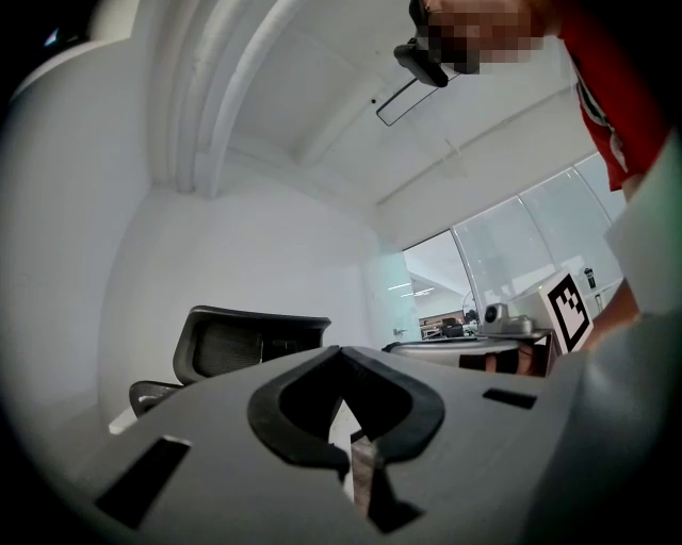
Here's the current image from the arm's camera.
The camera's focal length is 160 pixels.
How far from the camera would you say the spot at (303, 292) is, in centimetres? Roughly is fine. ~151 centimetres
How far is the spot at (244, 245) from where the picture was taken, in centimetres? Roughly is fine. ~129 centimetres
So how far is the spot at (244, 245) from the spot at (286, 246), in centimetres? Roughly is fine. ~40 centimetres
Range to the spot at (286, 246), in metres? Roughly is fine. ~1.56 metres
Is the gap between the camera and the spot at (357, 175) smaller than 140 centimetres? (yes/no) no
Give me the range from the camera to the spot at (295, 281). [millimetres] ~1500 millimetres
